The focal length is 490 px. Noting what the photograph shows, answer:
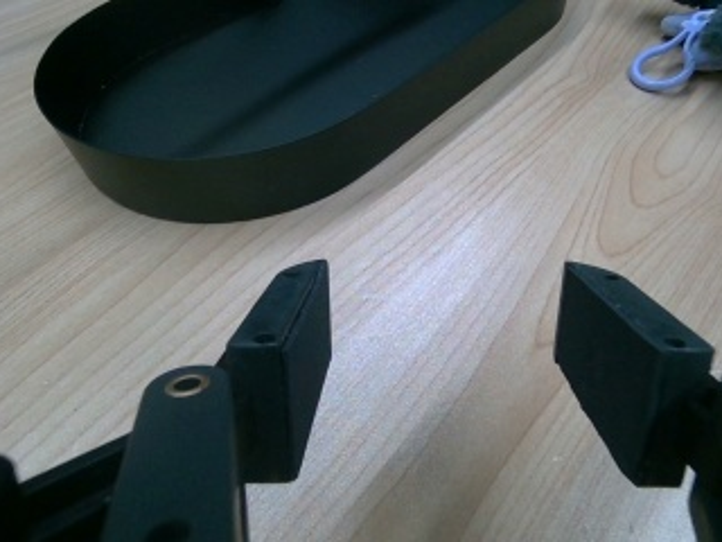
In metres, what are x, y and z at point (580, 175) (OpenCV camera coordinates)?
(0.088, -0.038, 0.189)

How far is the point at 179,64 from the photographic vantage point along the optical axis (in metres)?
0.254

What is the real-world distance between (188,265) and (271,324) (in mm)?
108

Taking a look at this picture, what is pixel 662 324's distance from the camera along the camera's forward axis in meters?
0.072

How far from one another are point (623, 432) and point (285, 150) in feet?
0.440

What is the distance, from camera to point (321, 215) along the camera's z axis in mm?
186

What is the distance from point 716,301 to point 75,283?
0.214 metres

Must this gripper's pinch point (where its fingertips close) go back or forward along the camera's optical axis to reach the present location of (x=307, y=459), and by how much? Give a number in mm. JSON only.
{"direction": "forward", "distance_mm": 19}

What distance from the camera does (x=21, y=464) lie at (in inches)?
5.39

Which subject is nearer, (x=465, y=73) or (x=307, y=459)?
(x=307, y=459)

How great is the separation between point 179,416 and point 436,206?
138 millimetres

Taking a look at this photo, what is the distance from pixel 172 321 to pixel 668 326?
141 millimetres

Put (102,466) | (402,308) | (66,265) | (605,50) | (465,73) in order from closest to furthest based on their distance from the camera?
(102,466) → (402,308) → (66,265) → (465,73) → (605,50)

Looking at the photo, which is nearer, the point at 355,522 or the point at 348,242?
the point at 355,522

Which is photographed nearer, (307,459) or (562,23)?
(307,459)

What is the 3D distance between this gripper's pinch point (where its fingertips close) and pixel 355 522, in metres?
0.059

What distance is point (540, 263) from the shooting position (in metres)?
0.164

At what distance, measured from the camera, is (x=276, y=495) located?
4.98 inches

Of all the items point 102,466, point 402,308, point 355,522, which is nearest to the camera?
point 102,466

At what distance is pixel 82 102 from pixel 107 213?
6.9 centimetres

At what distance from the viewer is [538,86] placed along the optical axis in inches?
8.94

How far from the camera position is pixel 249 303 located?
0.538ft

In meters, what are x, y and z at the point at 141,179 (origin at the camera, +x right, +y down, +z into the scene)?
(-0.076, -0.032, 0.176)

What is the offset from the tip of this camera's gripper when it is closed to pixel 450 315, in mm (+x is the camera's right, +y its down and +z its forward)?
(10, 6, 42)

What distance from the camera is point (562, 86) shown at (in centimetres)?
22.6

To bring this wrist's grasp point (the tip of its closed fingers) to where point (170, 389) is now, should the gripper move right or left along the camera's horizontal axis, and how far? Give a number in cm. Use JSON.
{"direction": "left", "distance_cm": 4.4}

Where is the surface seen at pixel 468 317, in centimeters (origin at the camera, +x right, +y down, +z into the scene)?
(3.4, 1.5, 15.4)
